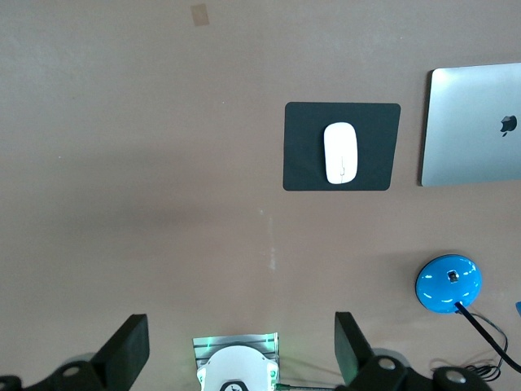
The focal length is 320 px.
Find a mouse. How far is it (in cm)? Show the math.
Location: (339, 152)
Endpoints: (338, 122), (343, 182)
Size in the image = √((343 − 338)² + (182 − 122)²) = 60 px
Actual size ≈ 10.8 cm
Distance from the camera = focal length × actual size / size in the image = 320 × 10.8 / 60 = 57.6 cm
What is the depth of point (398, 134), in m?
0.574
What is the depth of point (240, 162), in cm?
57.8
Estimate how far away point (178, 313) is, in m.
0.683
